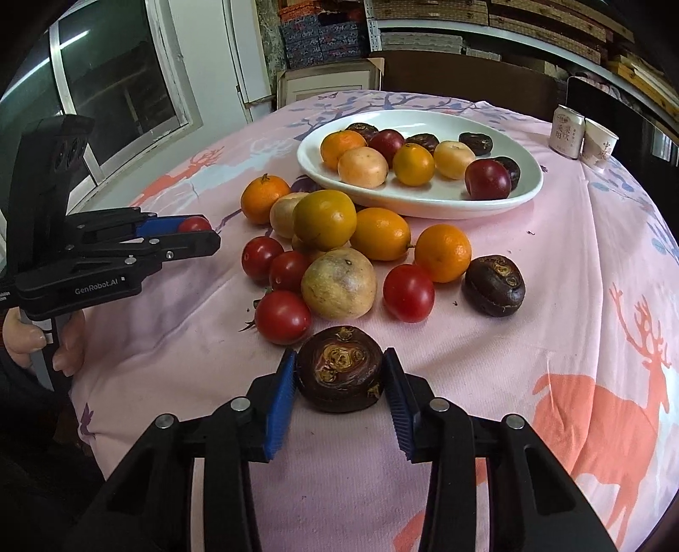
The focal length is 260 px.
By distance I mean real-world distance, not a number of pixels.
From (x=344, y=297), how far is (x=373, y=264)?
0.06m

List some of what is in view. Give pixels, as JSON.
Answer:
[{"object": "firm water chestnut", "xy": [340, 369]}]

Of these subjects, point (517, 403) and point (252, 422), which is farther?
point (517, 403)

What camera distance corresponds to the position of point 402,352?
132mm

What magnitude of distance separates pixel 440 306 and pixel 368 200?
0.09m

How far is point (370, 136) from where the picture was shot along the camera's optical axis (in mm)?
269

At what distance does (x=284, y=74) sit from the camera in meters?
1.13

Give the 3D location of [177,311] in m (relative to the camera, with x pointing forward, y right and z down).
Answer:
(0.170, -0.124, 0.017)

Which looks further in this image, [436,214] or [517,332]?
[436,214]

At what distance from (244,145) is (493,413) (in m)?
0.47

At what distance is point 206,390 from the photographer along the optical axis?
0.13 metres

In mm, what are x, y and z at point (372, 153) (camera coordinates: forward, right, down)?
(203, 27, -118)

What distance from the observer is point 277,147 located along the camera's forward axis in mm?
345

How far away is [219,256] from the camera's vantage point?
8.03 inches

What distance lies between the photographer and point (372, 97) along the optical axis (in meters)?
0.51

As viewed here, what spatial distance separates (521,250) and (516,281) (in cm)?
6.0

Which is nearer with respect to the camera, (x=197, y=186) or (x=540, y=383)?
(x=540, y=383)

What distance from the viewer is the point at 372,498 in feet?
0.28
